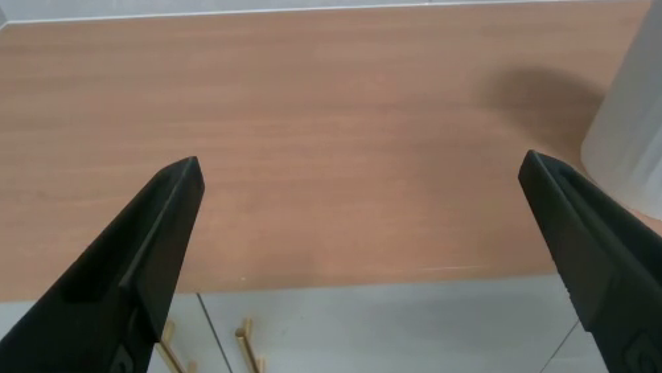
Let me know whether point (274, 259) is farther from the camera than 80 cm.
No.
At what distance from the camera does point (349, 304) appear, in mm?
385 mm.
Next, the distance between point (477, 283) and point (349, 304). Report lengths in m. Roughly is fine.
0.11 m.
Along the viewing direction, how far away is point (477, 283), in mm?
367 mm.
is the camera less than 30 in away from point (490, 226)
Yes.
